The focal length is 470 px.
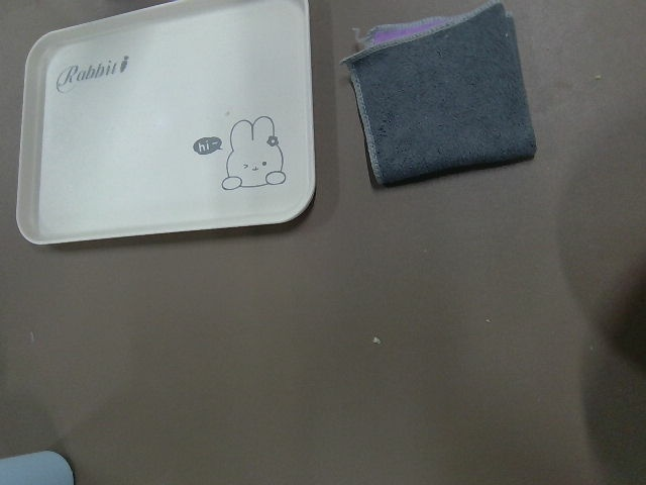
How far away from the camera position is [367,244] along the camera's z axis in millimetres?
374

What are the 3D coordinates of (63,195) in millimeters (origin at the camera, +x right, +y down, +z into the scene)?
(-258, -45, 461)

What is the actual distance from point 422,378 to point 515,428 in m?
0.071

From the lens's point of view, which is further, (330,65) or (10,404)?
(10,404)

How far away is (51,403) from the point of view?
43.3 centimetres

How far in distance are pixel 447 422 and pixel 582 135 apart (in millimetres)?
232

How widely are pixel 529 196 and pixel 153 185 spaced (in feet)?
1.060

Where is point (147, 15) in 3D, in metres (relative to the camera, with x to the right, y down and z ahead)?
(-0.175, -0.223, 0.461)

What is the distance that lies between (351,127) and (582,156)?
17.7 cm

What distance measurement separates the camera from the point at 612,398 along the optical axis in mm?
315

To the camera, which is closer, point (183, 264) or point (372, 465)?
point (372, 465)

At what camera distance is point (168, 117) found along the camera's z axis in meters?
0.440

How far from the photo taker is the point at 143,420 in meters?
0.406

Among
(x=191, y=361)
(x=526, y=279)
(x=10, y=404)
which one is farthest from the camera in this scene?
(x=10, y=404)

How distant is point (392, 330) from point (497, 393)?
86 millimetres

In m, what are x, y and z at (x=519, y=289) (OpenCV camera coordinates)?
(0.142, 0.035, 0.340)

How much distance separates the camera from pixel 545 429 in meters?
0.324

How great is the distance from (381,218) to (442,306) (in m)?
0.083

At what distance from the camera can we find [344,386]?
1.196ft

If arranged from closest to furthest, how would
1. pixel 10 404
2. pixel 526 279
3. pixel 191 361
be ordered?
pixel 526 279 < pixel 191 361 < pixel 10 404

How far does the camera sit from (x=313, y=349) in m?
0.375

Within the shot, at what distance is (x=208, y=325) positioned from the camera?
40.2cm

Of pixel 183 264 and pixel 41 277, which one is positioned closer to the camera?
pixel 183 264
